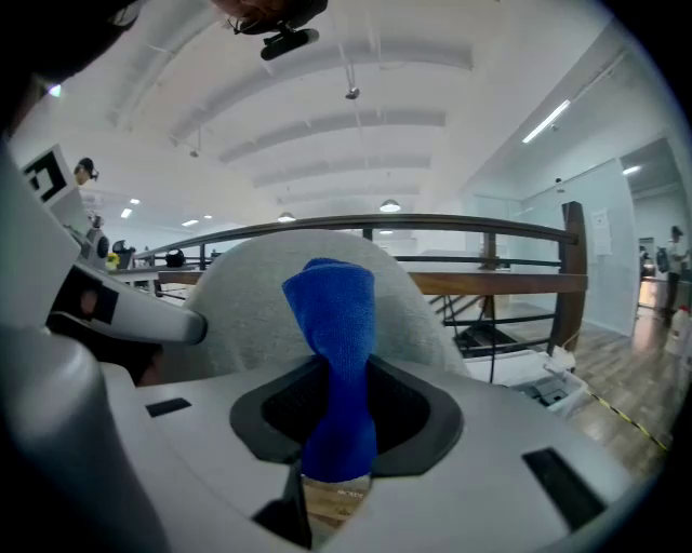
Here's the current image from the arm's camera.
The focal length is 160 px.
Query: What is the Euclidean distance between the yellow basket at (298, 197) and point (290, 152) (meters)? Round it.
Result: I can't spot any yellow basket.
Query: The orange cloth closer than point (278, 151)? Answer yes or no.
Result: I can't spot any orange cloth.
Query: Am I right that point (247, 231) is closer to the camera than point (380, 177), or not? Answer yes or no.
Result: yes
Query: Where in the image can you see the cloth?
Result: (335, 323)
